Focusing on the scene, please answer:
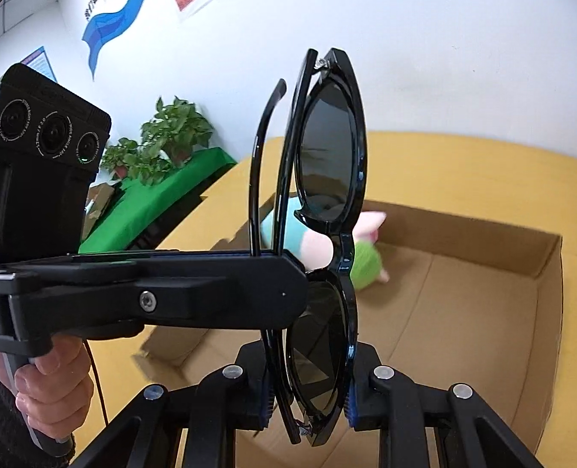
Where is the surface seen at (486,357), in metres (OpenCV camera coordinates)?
(0.215, 0.131, 0.201)

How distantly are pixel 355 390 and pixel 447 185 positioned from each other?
0.491 meters

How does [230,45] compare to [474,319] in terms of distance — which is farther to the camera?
[230,45]

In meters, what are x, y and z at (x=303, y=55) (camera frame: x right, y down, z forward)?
(0.036, -0.552, 0.674)

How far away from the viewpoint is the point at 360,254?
11.44 inches

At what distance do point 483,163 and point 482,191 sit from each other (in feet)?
0.401

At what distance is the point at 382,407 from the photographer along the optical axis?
0.198ft

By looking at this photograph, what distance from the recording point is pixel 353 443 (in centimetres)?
19.5

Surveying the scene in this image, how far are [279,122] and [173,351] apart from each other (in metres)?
0.847

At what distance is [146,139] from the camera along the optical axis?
1096 millimetres

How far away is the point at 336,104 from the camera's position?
0.252ft

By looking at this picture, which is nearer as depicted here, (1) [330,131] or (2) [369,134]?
(1) [330,131]

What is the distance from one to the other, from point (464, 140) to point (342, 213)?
0.686 metres

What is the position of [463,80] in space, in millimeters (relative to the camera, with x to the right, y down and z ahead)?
(424, -397, 464)

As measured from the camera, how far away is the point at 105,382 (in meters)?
0.368

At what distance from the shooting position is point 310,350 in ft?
0.281

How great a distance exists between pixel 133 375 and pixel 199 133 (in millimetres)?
1037

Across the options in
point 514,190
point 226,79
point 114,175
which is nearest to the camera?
point 514,190

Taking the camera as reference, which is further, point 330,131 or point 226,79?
point 226,79

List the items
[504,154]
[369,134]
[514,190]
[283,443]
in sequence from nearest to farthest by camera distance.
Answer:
[283,443] → [514,190] → [504,154] → [369,134]

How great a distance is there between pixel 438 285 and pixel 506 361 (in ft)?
0.445

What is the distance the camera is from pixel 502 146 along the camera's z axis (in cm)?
47.6

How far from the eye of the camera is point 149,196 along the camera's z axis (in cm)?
108.7
